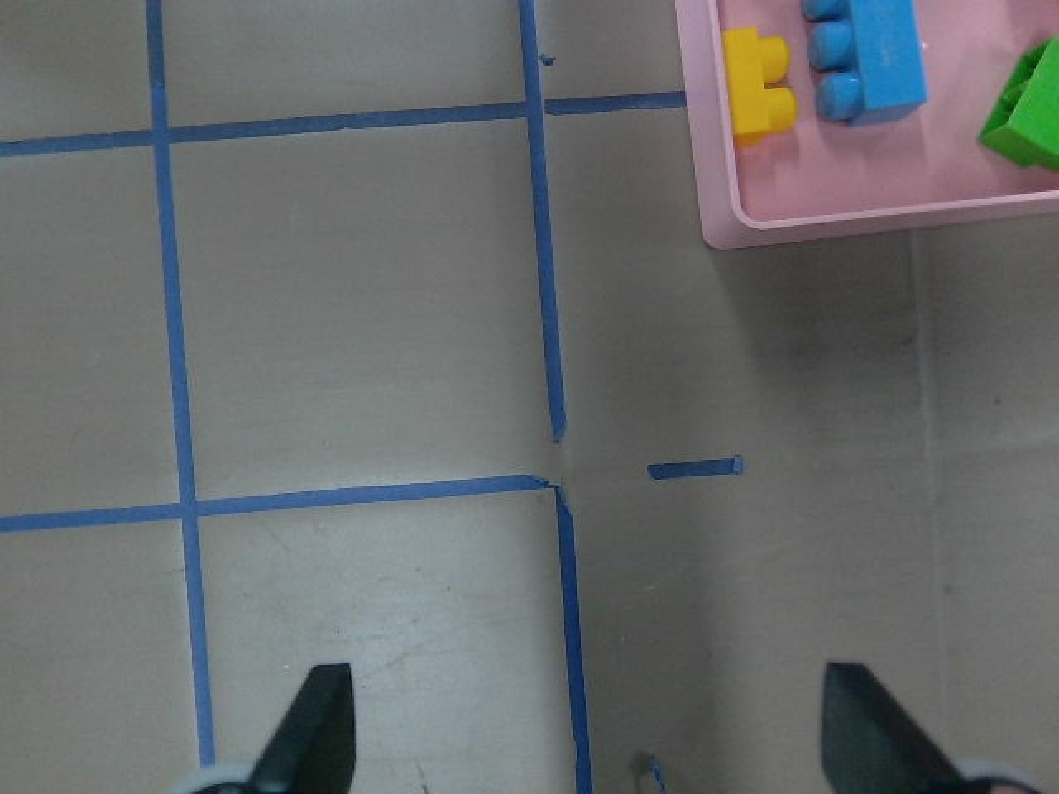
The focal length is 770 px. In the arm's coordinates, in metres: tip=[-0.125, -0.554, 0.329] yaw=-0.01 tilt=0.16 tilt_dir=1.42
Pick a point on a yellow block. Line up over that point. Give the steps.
Yellow block: pixel (755, 62)
Where the gripper would land: (547, 512)
Gap right in the picture: about 0.129 m
Gap up in the picture: about 0.271 m
Picture right, in the arm's axes = (cos(yaw), sin(yaw)) = (cos(-0.01), sin(-0.01)) = (1.000, -0.010)
Picture up, in the arm's axes = (-sin(yaw), cos(yaw)) = (0.010, 1.000)
Move = gap right * picture right + gap up * picture up = 0.129 * (1.000, -0.010) + 0.271 * (0.010, 1.000) = (0.132, 0.270) m
New position = tip + move = (-0.125, -0.554) + (0.132, 0.270) = (0.007, -0.284) m
Length of the move = sqrt(0.132^2 + 0.270^2) = 0.301 m
Lined up before the move (within 0.02 m)? 0.301 >= 0.02, so no
